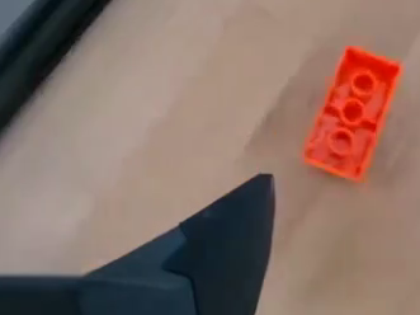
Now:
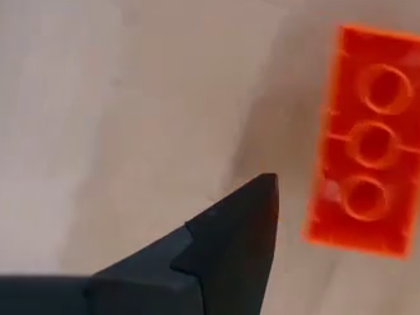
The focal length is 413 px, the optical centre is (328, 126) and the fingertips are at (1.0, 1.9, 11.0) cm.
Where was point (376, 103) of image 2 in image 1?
[357, 90]
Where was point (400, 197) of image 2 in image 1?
[359, 144]
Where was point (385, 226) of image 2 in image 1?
[347, 160]
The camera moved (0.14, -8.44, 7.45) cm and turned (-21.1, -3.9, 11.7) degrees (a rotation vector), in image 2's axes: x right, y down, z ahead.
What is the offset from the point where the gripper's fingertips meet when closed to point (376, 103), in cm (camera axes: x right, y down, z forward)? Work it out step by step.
Same point in image 1: (357, 90)
Lens distortion: small
Without the rotation = (357, 90) rotated by (21.1, 3.9, -11.7) degrees = (365, -85)
Disparity in y = -85 − 103 = -188 px
Pixels from centre = -85 − 126 = -211 px
Depth = (focal length × move down − pixels from centre × move ahead) ÷ disparity = (413 × (-8.44) − (-211) × 7.45) ÷ (-188) = (-3485.72 − (-1571.95)) ÷ (-188) = -1913.77 ÷ (-188) = 10.2 cm
Right of the camera = (x − centre x) × depth ÷ focal length = (376 − 328) × 10.2 ÷ 413 = 1.2 cm
Down from the camera = (y − centre y) × depth ÷ focal length = (103 − 126) × 10.2 ÷ 413 = -0.6 cm
From the fingertips = (right, down, depth) − fingertips = (1.2, -0.6, 10.2) − (1.0, 1.9, 11.0) = (0.2, -2.5, -0.8) cm
Between the fingers? no
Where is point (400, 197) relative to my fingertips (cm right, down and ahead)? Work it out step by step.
Same point in image 1: (359, 144)
Lens distortion: small
Without the rotation = (359, 144) rotated by (21.1, 3.9, -11.7) degrees = (377, -23)
Disparity in y = -23 − 197 = -220 px
Pixels from centre = -23 − 126 = -149 px
Depth = (focal length × move down − pixels from centre × move ahead) ÷ disparity = (413 × (-8.44) − (-149) × 7.45) ÷ (-220) = (-3485.72 − (-1110.05)) ÷ (-220) = -2375.67 ÷ (-220) = 10.8 cm
Right of the camera = (x − centre x) × depth ÷ focal length = (400 − 328) × 10.8 ÷ 413 = 1.9 cm
Down from the camera = (y − centre y) × depth ÷ focal length = (197 − 126) × 10.8 ÷ 413 = 1.9 cm
From the fingertips = (right, down, depth) − fingertips = (1.9, 1.9, 10.8) − (1.0, 1.9, 11.0) = (0.9, 0.0, -0.2) cm
Between the fingers? yes
